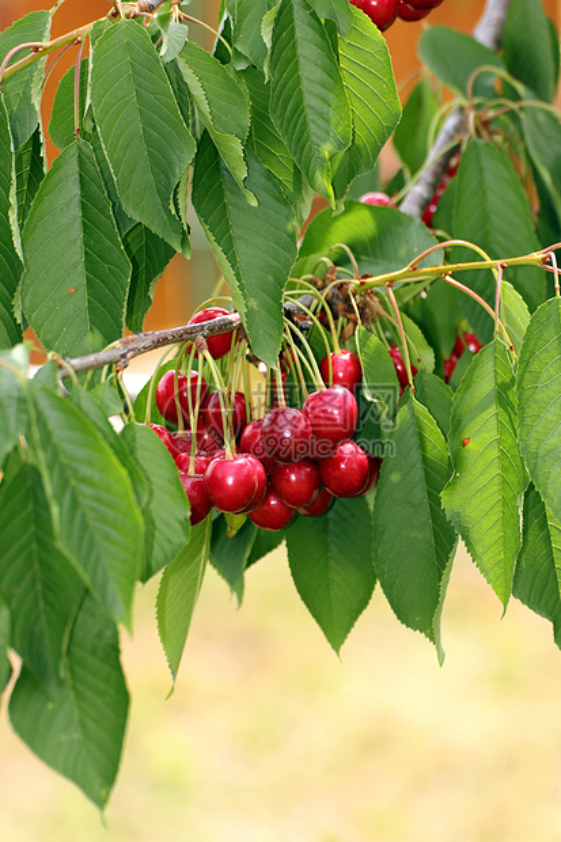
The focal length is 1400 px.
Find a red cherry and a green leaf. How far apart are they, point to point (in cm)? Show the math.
Red cherry: pixel (234, 482), depth: about 51.5 cm
Green leaf: pixel (486, 467), depth: about 49.5 cm
Gap across the image: about 9.0 cm
Depth gap = 51.5 - 49.5 = 2.0 cm
Distance = sqrt(gap across the image^2 + depth gap^2) = sqrt(9.0^2 + 2.0^2) = 9.2 cm
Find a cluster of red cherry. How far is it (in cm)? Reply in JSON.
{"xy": [268, 443], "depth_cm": 53.7}
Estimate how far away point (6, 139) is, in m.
0.50
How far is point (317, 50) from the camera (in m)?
0.50
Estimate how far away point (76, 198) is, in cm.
50.4
